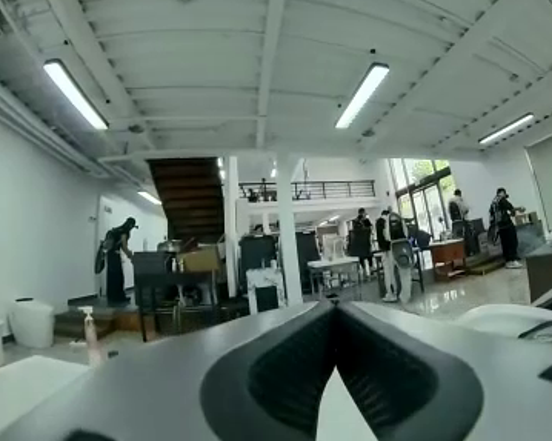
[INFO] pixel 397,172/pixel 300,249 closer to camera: pixel 300,249
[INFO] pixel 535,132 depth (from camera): 2.69 meters
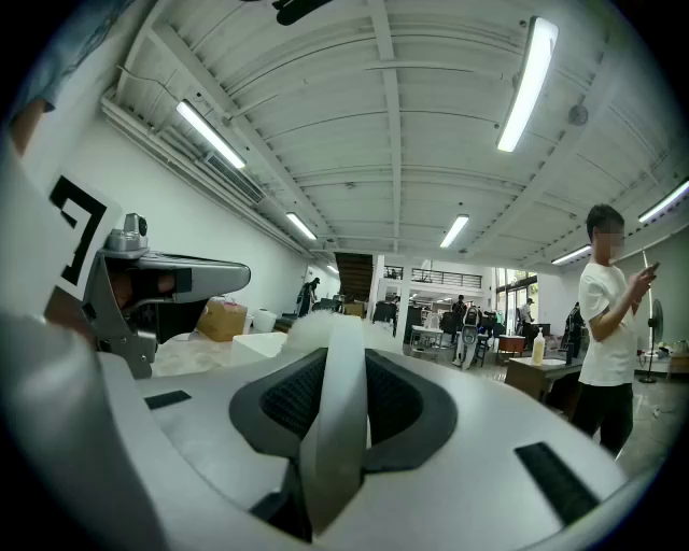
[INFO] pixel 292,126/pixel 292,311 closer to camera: pixel 292,126
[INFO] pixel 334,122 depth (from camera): 1.37 meters
